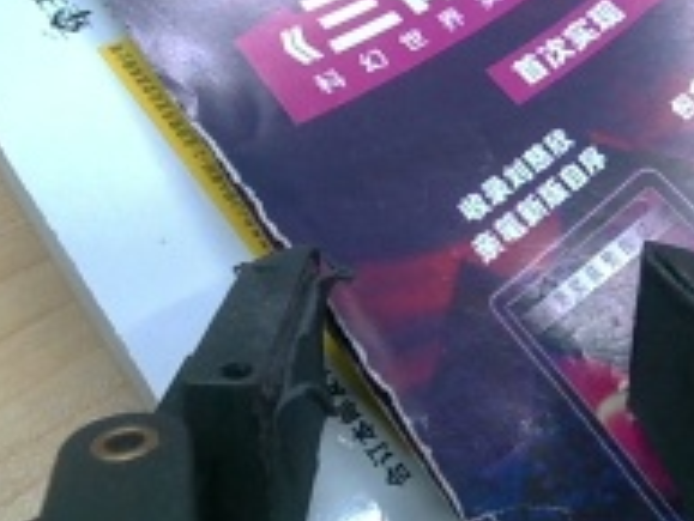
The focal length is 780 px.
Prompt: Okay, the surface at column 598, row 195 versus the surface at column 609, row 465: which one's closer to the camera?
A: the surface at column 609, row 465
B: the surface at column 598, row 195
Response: A

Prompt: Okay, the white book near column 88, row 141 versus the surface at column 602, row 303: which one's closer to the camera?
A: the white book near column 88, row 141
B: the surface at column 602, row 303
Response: B

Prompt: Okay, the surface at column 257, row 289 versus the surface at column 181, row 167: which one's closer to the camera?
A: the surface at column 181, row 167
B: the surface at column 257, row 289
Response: B

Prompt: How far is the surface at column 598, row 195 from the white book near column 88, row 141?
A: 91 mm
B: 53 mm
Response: A

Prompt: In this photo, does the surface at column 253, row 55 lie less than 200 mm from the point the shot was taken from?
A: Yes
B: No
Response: A

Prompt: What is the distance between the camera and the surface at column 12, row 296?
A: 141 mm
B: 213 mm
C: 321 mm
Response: A

